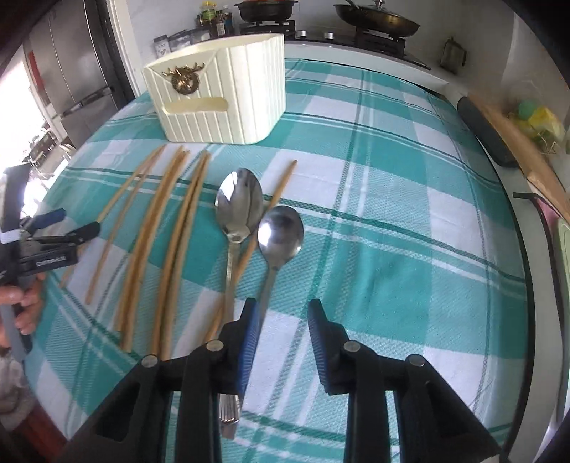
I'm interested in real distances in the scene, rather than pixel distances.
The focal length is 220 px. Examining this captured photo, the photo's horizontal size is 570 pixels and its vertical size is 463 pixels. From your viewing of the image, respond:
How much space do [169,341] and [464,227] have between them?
299 millimetres

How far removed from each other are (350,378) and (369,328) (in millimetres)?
87

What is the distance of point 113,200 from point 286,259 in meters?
0.234

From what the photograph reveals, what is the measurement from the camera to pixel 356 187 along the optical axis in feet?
0.669

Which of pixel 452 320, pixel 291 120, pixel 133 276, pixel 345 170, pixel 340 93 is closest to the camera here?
pixel 452 320

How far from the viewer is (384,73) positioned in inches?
15.79

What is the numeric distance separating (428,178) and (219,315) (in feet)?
0.864

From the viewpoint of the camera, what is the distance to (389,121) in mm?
272

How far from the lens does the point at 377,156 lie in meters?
0.226

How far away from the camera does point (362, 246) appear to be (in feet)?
0.560

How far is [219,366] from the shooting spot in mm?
68

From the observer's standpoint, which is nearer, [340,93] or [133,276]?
[133,276]

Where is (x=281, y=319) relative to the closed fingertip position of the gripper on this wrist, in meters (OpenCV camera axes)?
(-0.001, 0.014, 0.018)

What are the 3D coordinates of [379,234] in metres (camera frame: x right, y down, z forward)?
(0.085, -0.010, 0.176)

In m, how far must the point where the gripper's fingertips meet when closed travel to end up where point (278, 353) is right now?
0.037

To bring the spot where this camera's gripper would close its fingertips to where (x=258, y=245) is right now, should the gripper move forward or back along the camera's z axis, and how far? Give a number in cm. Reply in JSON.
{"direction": "forward", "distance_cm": 4.5}

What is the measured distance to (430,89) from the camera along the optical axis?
37.8cm

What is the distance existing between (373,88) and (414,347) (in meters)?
0.480

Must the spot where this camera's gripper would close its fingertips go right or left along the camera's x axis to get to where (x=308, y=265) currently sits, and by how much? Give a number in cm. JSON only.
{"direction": "right", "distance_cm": 2.0}

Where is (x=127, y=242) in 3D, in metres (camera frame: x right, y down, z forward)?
(-0.156, -0.004, 0.182)

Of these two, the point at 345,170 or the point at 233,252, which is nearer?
the point at 233,252

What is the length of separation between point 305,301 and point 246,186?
103mm

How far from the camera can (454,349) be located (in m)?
0.121

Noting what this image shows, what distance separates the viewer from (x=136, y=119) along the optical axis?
1.098 ft

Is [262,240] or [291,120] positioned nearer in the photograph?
[262,240]

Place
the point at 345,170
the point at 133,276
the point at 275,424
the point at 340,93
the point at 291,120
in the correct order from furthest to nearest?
1. the point at 340,93
2. the point at 291,120
3. the point at 345,170
4. the point at 133,276
5. the point at 275,424

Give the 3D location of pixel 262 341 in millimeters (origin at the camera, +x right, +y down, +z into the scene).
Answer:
(-12, 65, 140)
